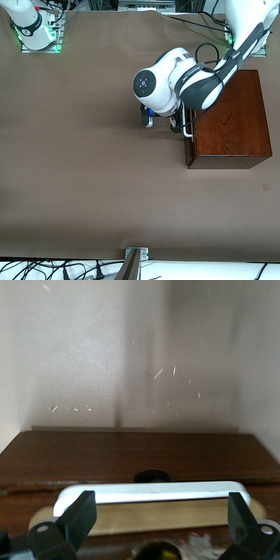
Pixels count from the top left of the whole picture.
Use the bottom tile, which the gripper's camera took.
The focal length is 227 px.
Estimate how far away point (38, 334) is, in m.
0.258
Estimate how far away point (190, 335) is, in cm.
28.4
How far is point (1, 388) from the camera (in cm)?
27.8
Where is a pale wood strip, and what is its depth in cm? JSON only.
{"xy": [156, 518], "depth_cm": 19.6}
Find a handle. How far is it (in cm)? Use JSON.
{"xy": [156, 490], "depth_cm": 18.6}
